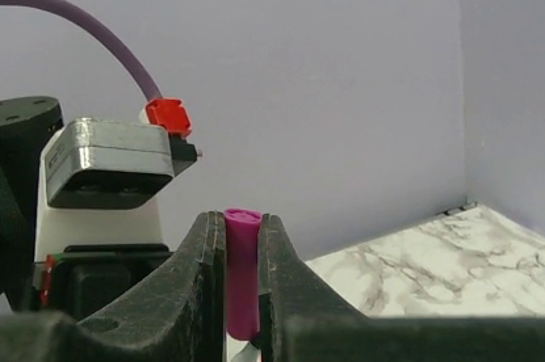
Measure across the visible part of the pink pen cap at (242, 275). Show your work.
True span ≈ 3.6 cm
Edge pixels: (242, 210), (242, 340)
Span in the image = 340 - 210 = 130 px
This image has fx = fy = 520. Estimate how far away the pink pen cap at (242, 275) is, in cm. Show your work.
Distance = focal length · true span / span in the image = 520 · 3.6 / 130 = 14.4 cm
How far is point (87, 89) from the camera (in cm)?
64.1
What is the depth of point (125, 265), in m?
0.217
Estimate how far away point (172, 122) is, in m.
0.230
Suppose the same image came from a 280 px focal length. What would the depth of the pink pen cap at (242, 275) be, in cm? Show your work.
Distance = focal length · true span / span in the image = 280 · 3.6 / 130 = 7.8 cm
